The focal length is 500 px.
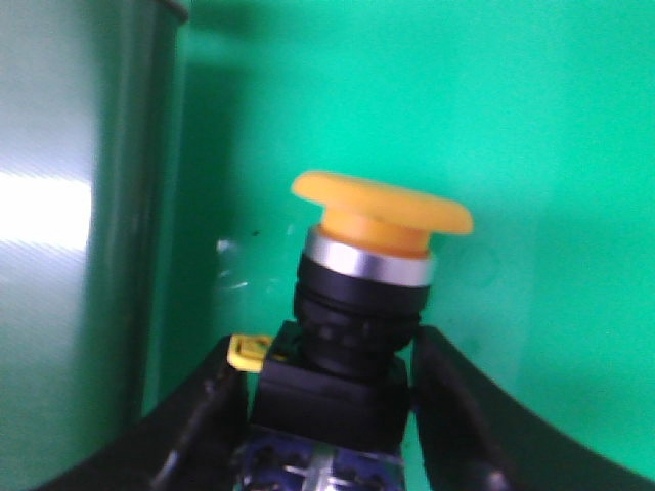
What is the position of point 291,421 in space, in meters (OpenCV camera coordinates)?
(-0.006, 0.031, 0.084)

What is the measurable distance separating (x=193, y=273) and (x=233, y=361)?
0.074 meters

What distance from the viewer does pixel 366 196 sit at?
0.103 m

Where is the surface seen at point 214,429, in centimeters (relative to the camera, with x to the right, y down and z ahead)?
(-1.9, 3.4, 8.7)

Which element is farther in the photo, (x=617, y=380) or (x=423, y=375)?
(x=617, y=380)

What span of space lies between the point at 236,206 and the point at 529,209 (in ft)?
0.351

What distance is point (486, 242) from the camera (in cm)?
18.6

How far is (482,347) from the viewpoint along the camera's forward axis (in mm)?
186

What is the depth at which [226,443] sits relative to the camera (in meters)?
0.072

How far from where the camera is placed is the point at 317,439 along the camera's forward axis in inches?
3.76

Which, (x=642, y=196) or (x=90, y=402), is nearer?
(x=90, y=402)

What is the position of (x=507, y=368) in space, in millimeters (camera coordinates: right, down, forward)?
(68, 50, 187)

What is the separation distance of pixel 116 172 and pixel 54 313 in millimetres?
31

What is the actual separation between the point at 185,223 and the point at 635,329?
171 mm

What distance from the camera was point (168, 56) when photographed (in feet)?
0.377

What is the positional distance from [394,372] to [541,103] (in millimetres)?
137

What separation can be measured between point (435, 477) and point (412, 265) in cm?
4.6

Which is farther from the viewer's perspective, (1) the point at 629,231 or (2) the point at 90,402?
(1) the point at 629,231

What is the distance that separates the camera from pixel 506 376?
0.615 ft

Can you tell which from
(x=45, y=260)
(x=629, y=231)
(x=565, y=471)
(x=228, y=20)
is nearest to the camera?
(x=565, y=471)

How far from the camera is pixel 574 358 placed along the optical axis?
0.625 feet

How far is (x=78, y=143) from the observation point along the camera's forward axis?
4.08 inches

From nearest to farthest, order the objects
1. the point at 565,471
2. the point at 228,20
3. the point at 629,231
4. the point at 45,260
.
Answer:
the point at 565,471, the point at 45,260, the point at 228,20, the point at 629,231
